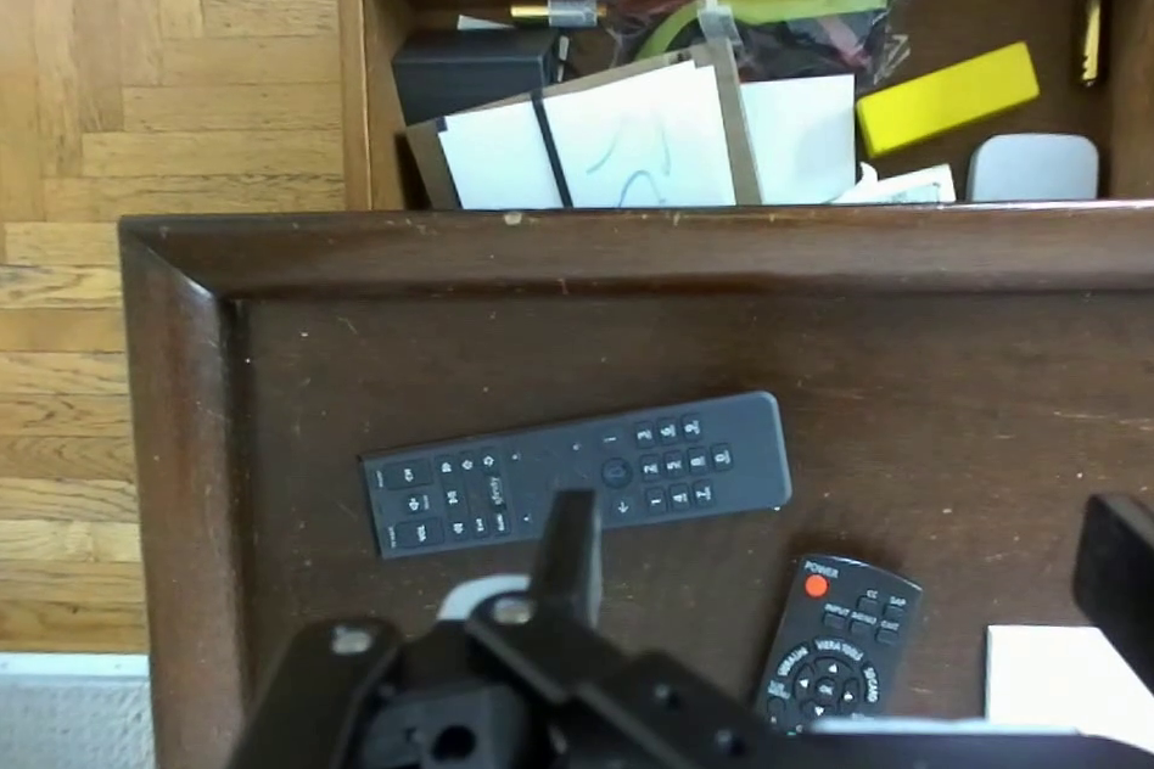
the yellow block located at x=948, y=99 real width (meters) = 0.03
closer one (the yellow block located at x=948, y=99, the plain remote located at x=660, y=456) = plain remote
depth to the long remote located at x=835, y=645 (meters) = 0.35
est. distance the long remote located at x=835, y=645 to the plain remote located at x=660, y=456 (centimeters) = 10
